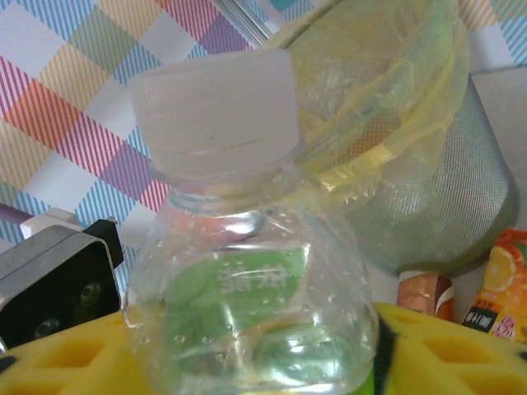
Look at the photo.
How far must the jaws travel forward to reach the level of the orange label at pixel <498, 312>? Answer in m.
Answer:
0.145 meters
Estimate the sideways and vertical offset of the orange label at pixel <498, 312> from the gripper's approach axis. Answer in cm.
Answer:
right: 21.1 centimeters and down: 14.5 centimeters
